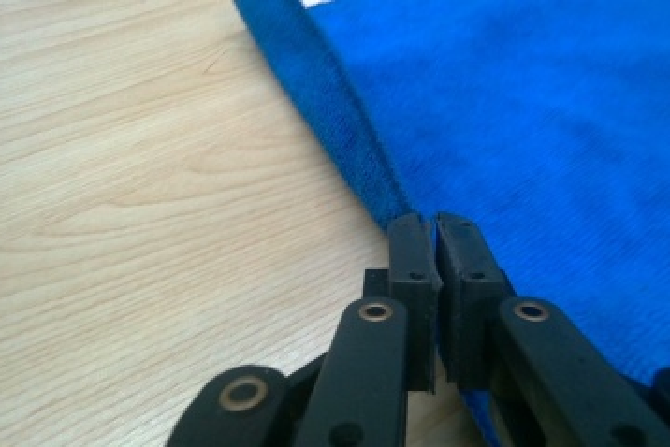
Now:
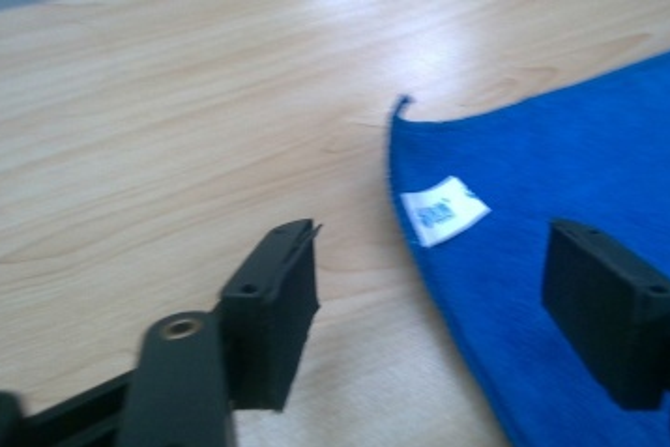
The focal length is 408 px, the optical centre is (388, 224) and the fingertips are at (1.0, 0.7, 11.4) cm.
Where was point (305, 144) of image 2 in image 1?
[186, 68]
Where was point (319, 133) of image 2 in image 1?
[200, 57]
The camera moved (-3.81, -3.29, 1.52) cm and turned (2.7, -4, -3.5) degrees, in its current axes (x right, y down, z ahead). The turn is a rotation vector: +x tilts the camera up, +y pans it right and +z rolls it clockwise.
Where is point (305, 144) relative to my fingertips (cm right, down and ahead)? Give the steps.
Same point in image 1: (186, 68)
Lens distortion: small
With the camera's turn undone = (186, 68) rotated by (-2.7, 4, 3.5) degrees = (232, 83)
Disparity in x = 232 - 305 = -73 px
Pixels from centre = 232 - 388 = -156 px
Depth = (focal length * move right - pixels from centre * move ahead) / disparity = (408 * (-3.81) - (-156) * 1.52) / (-73) = (-1554.48 - (-237.12)) / (-73) = -1317.36 / (-73) = 18.0 cm
Right of the camera = (x - centre x) * depth / focal length = (305 - 388) * 18.0 / 408 = -3.7 cm
Down from the camera = (y - centre y) * depth / focal length = (144 - 224) * 18.0 / 408 = -3.5 cm
From the fingertips = (right, down, depth) - fingertips = (-3.7, -3.5, 18.0) - (1.0, 0.7, 11.4) = (-4.7, -4.2, 6.6) cm
If I closed now, would that point be between the fingertips? no
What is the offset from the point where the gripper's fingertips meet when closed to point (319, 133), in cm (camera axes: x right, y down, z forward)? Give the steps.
Same point in image 1: (200, 57)
Lens distortion: small
With the camera's turn undone = (200, 57) rotated by (-2.7, 4, 3.5) degrees = (246, 74)
Disparity in x = 246 - 319 = -73 px
Pixels from centre = 246 - 388 = -142 px
Depth = (focal length * move right - pixels from centre * move ahead) / disparity = (408 * (-3.81) - (-142) * 1.52) / (-73) = (-1554.48 - (-215.84)) / (-73) = -1338.64 / (-73) = 18.3 cm
Right of the camera = (x - centre x) * depth / focal length = (319 - 388) * 18.3 / 408 = -3.1 cm
Down from the camera = (y - centre y) * depth / focal length = (133 - 224) * 18.3 / 408 = -4.1 cm
From the fingertips = (right, down, depth) - fingertips = (-3.1, -4.1, 18.3) - (1.0, 0.7, 11.4) = (-4.1, -4.8, 6.9) cm
If I closed now, would that point be between the fingertips? no
